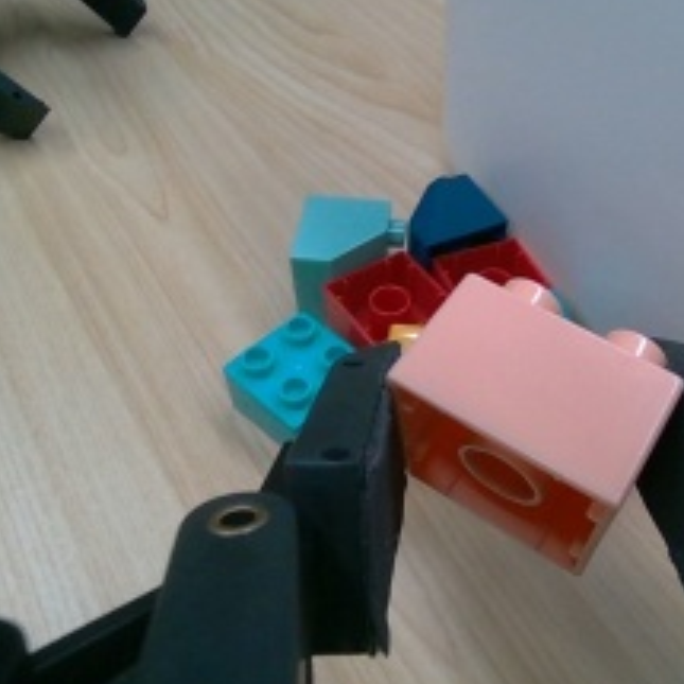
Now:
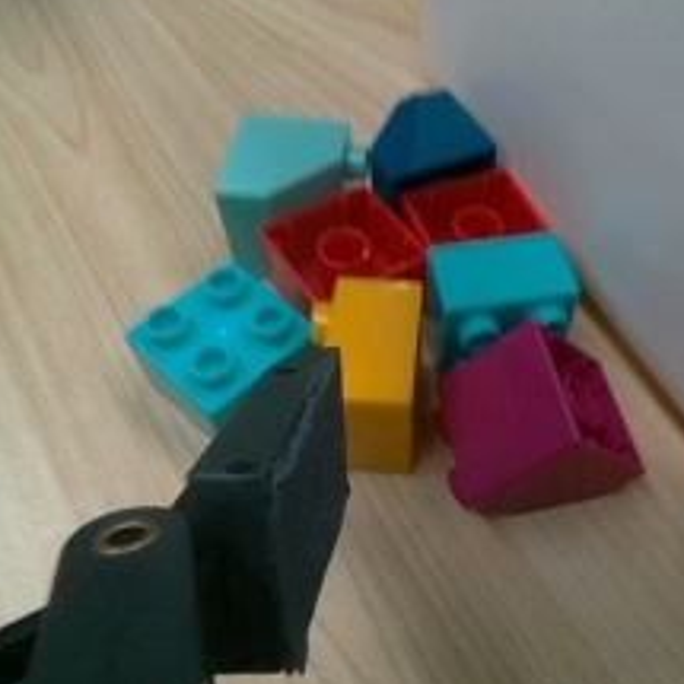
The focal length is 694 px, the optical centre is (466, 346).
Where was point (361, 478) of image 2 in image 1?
[406, 480]
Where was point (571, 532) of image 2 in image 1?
hidden
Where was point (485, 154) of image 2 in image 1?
[498, 227]
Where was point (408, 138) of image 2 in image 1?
[438, 214]
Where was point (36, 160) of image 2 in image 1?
[128, 229]
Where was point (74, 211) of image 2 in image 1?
[163, 270]
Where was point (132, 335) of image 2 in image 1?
[228, 368]
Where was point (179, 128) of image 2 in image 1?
[242, 202]
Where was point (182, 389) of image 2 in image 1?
[272, 410]
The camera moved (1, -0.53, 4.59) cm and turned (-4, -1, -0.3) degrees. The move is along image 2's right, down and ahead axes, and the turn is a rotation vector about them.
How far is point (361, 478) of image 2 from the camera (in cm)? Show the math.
Same point in image 1: (406, 480)
Lens distortion: small
Without the rotation = (406, 480) rotated by (4, 1, 0.3) degrees = (418, 430)
Disparity in x = 418 - 361 = 57 px
Pixels from centre = 418 - 466 = -48 px
Depth = (focal length * move right - pixels from centre * move ahead) / disparity = (694 * 1 - (-48) * 4.59) / 57 = (694 - (-220.32)) / 57 = 914.32 / 57 = 16.0 cm
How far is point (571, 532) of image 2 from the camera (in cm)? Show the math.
Same point in image 1: hidden, so can't triangulate
Estimated depth: about 15.5 cm
